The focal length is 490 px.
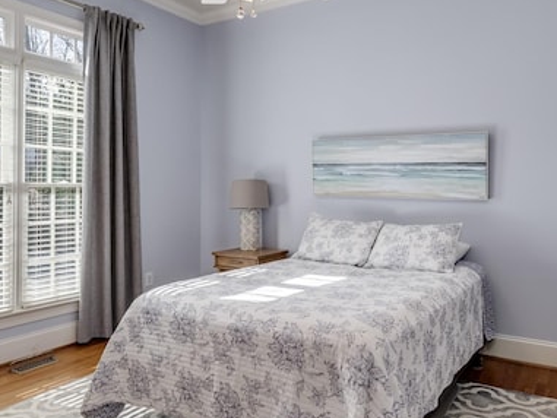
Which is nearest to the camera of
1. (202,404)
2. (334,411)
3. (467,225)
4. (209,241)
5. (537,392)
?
(334,411)

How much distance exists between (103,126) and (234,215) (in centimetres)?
149

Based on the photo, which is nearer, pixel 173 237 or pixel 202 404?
pixel 202 404

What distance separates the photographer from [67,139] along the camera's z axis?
3869 millimetres

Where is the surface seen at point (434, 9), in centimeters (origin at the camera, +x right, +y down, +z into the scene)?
(118, -151, 352)

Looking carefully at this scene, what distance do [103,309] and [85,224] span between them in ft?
2.28

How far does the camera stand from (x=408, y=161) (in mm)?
3618

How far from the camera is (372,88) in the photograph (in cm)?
384

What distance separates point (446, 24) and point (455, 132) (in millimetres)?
824

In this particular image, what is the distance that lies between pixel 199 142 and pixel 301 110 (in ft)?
4.07

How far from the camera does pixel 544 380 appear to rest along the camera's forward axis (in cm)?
297

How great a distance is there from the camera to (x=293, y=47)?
4285 millimetres

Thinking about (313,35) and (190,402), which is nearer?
(190,402)

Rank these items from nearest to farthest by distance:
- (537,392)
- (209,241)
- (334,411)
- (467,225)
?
(334,411) < (537,392) < (467,225) < (209,241)

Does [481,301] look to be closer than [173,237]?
Yes

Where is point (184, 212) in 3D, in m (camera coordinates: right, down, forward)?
(-0.90, 0.03, 4.85)

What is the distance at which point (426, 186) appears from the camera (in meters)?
3.55

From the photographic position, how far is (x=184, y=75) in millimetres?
4755

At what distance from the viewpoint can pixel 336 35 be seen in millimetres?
4012

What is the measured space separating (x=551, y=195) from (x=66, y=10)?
376 cm

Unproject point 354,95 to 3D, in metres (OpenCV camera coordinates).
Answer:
(0.63, -0.94, 3.94)

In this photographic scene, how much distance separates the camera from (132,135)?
4.12 m

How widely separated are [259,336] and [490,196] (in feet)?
6.92
